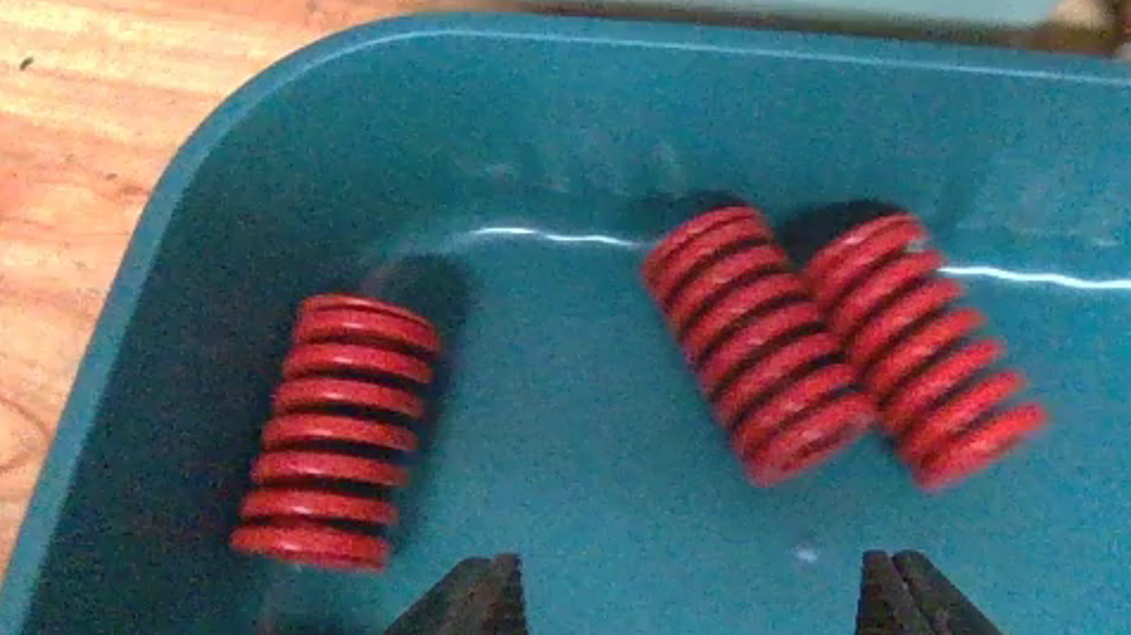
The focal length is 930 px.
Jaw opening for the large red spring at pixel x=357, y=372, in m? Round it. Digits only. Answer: 0.03
